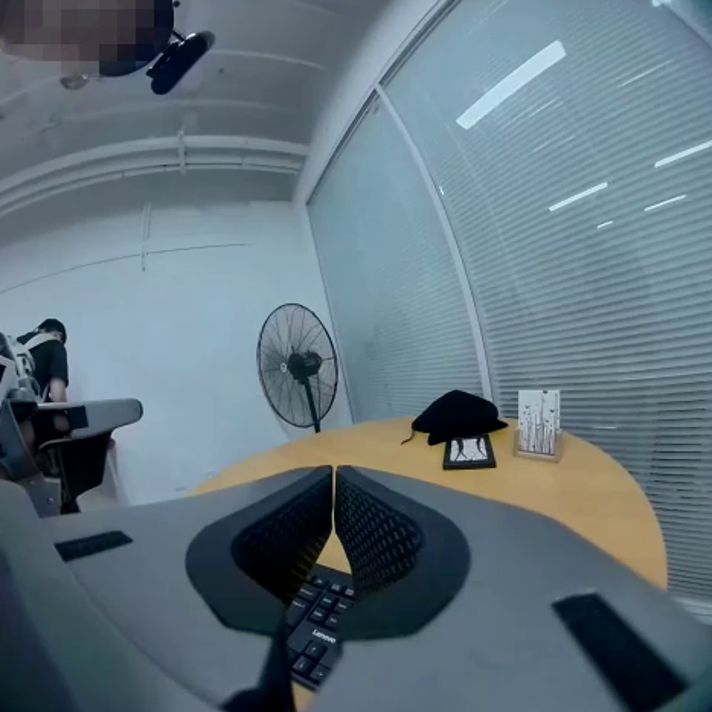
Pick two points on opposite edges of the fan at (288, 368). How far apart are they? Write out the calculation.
True size ≈ 51.3 cm
Opposite edges: (260, 372), (335, 364)
Size in the image = √((335 - 260)² + (372 - 364)²) = 75 px
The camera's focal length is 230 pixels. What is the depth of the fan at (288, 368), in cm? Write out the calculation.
Distance from the camera = focal length × true size / size in the image = 230 × 51.3 / 75 = 157.3 cm
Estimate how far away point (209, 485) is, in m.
0.55
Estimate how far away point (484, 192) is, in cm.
61.8
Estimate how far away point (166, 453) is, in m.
1.28
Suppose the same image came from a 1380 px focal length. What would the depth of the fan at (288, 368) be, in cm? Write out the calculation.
Distance from the camera = focal length × true size / size in the image = 1380 × 51.3 / 75 = 943.9 cm
